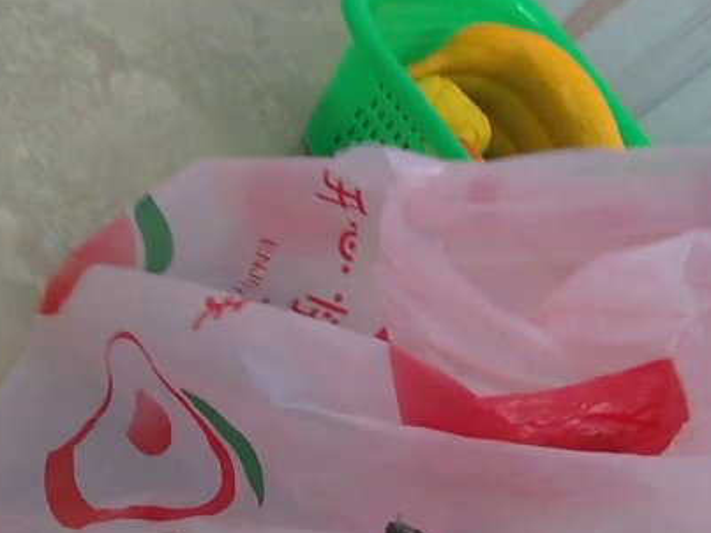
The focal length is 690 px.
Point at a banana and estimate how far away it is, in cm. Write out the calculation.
Pixel: (521, 59)
Endpoints: (448, 42), (616, 124)
Size in pixels = √((616 - 448)² + (124 - 42)²) = 187 px
Actual size ≈ 12.3 cm
Distance = focal length · actual size / size in pixels = 690 · 12.3 / 187 = 45.4 cm
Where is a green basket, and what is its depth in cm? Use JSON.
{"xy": [403, 9], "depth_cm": 41.9}
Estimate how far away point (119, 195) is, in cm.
33.2
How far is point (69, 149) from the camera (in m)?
0.328
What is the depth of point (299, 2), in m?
0.518
